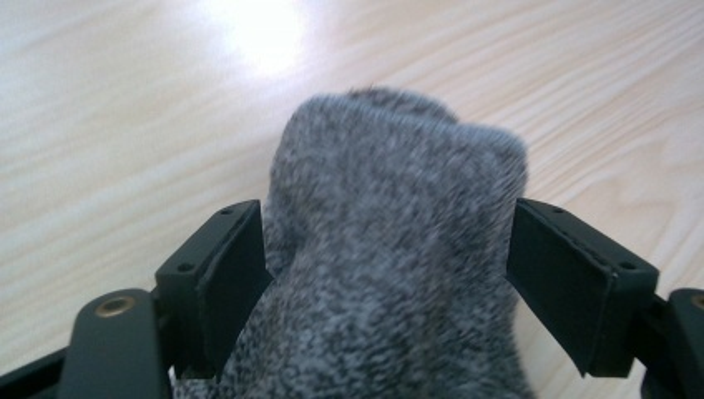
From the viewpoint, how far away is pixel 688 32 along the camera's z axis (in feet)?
0.729

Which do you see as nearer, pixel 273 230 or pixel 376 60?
pixel 273 230

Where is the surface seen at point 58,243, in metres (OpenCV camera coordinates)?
(-0.112, 0.017, 0.136)

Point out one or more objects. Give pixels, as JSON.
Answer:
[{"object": "sock", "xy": [391, 275]}]

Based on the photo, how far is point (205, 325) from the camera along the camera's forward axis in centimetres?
6.6

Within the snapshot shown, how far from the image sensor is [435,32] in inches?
8.31

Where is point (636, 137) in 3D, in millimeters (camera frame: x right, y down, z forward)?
(141, -31, 178)

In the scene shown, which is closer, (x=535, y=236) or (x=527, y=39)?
(x=535, y=236)

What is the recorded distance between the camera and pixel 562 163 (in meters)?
0.167

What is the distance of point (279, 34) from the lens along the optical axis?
0.203 meters

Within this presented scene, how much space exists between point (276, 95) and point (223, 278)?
12.7cm

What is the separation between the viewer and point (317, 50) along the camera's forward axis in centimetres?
19.7

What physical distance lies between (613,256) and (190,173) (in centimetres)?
14.8

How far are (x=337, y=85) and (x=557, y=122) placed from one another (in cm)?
11.2

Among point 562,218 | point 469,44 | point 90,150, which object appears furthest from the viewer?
point 469,44

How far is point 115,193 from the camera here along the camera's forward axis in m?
0.147

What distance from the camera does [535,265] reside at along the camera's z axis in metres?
0.087

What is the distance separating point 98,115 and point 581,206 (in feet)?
0.731
